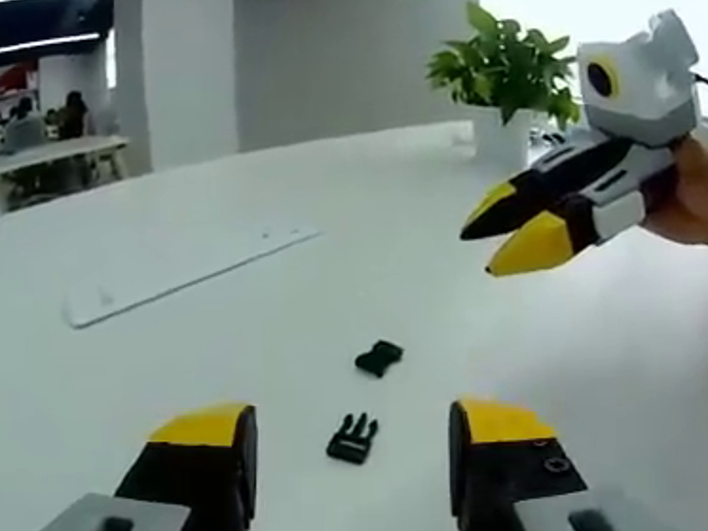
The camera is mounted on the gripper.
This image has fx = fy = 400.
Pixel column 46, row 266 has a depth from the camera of 389 millimetres.
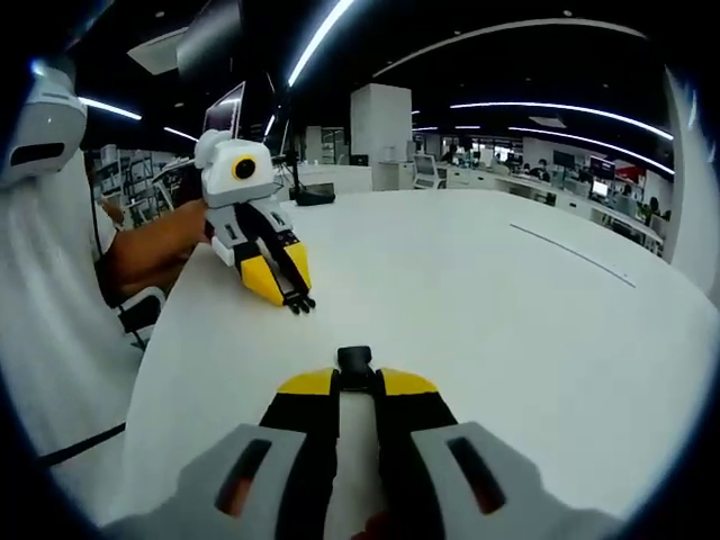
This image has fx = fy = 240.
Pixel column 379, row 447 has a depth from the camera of 85 millimetres.
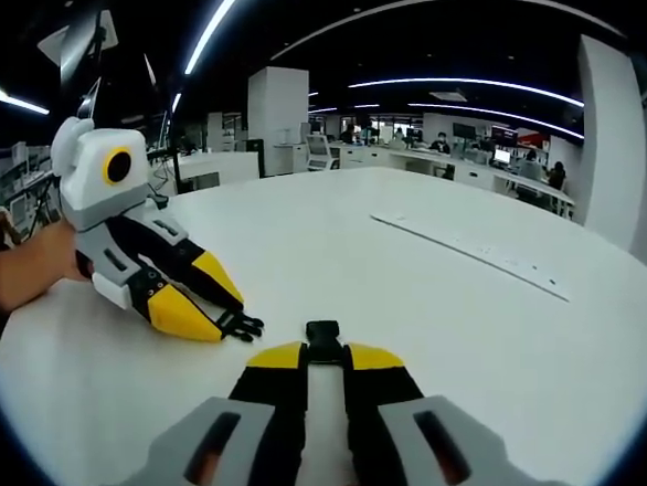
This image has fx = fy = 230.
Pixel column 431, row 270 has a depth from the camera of 210 millimetres.
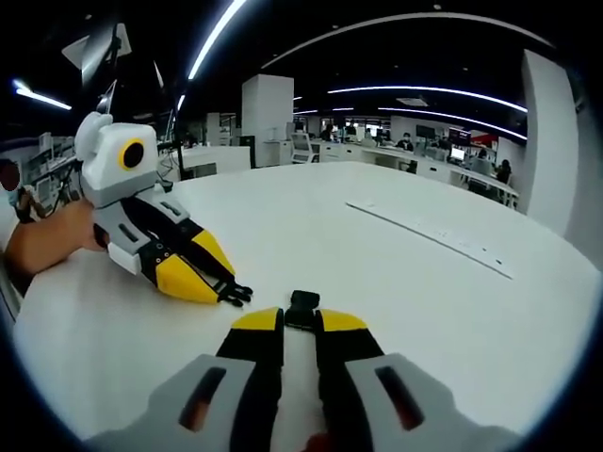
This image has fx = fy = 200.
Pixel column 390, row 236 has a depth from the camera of 238 millimetres.
